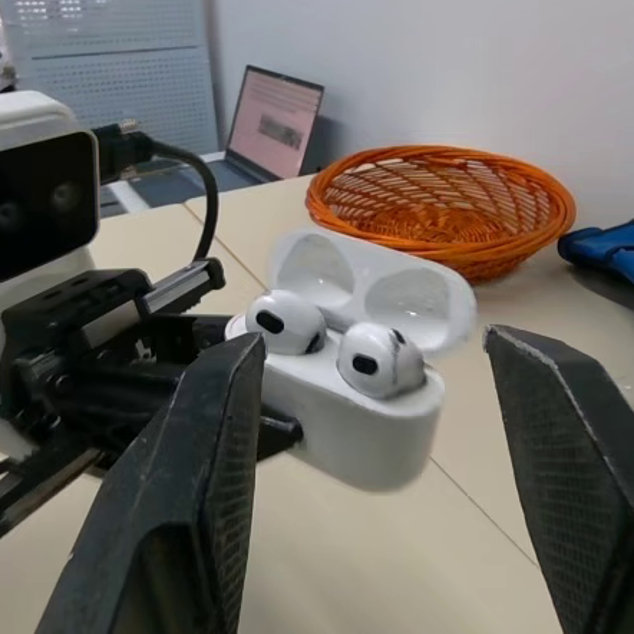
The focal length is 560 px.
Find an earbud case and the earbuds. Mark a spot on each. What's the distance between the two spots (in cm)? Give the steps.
Earbud case: pixel (359, 419), depth: about 13.0 cm
Earbuds: pixel (286, 322), depth: about 14.4 cm
Offset across the image: about 2.8 cm
Depth offset = 14.4 - 13.0 = 1.4 cm
Straight-line distance = sqrt(offset across the image^2 + depth offset^2) = sqrt(2.8^2 + 1.4^2) = 3.1 cm
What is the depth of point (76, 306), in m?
0.172
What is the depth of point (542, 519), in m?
0.079
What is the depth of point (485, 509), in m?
0.369
